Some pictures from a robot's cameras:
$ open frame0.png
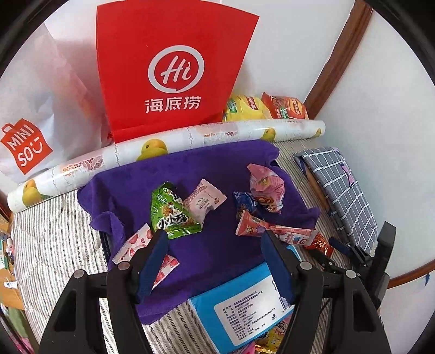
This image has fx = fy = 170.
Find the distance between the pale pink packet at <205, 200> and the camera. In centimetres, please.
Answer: 25.0 centimetres
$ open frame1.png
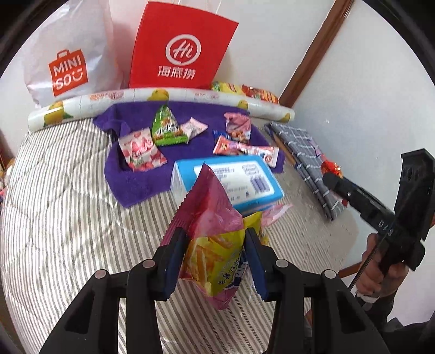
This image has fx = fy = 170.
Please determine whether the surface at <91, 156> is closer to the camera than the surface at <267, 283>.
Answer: no
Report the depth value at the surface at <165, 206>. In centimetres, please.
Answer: 23.6 centimetres
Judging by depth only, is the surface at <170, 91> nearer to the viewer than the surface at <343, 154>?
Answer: yes
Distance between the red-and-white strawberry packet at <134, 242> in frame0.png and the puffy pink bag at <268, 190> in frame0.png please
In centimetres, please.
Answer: 20.1 centimetres
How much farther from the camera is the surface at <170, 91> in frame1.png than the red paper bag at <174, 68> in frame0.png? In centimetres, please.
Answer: 13.9 centimetres
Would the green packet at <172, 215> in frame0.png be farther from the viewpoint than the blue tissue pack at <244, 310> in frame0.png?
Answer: yes
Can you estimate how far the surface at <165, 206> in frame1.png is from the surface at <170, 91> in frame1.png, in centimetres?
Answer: 26.9 centimetres
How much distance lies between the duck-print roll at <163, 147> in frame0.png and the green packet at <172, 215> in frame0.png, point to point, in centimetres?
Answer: 11.1 centimetres
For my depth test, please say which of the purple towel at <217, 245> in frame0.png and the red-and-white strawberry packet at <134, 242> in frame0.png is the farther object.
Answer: the purple towel
